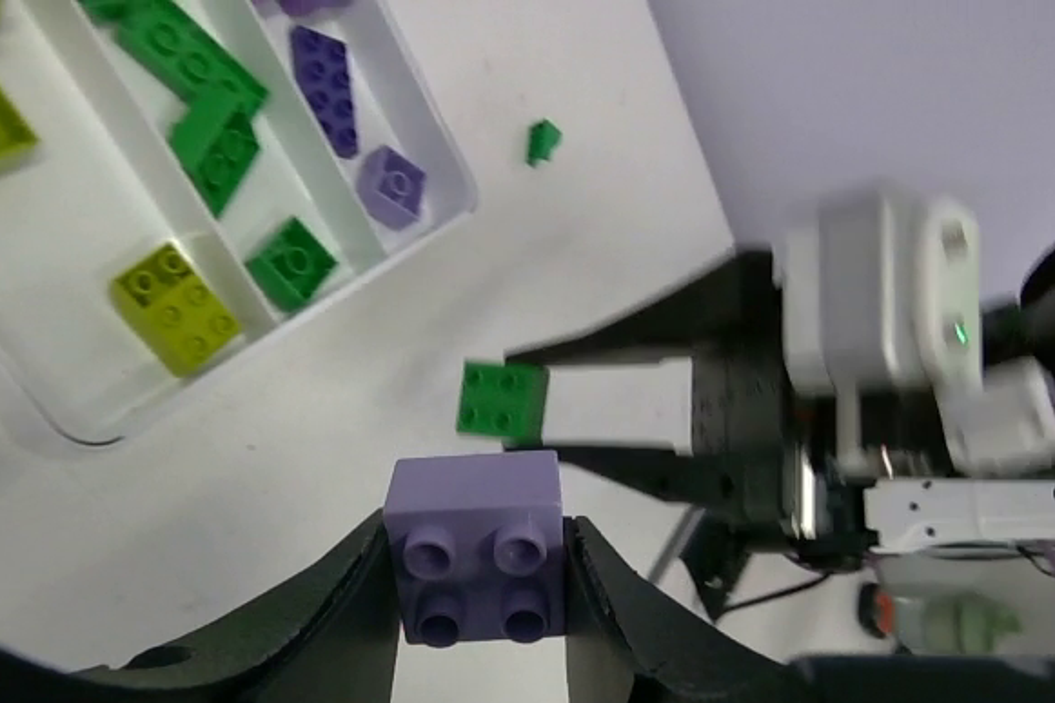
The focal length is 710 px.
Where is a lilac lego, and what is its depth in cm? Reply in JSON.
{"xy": [391, 182], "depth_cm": 39.3}
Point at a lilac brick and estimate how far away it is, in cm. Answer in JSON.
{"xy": [471, 522], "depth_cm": 12.5}
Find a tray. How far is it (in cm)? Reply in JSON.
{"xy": [31, 244], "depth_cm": 28.0}
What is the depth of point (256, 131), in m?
0.359
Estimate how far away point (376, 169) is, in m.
0.387
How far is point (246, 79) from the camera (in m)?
0.342
